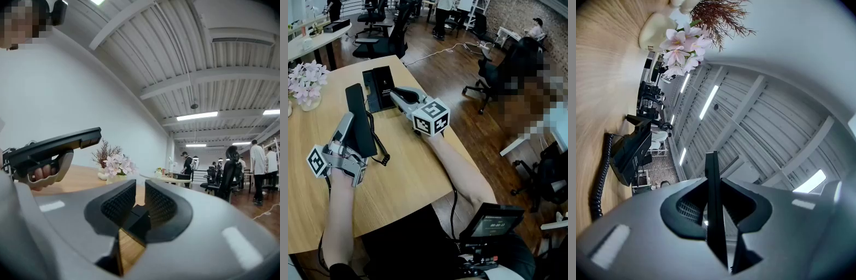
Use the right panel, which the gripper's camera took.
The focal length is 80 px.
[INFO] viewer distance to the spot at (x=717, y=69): 116.9 in.
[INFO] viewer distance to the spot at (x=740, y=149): 89.5 in.
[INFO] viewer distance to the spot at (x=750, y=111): 82.0 in.
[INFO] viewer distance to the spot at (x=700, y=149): 142.4 in.
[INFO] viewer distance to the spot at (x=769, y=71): 50.5 in.
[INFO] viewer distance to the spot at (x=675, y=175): 153.5 in.
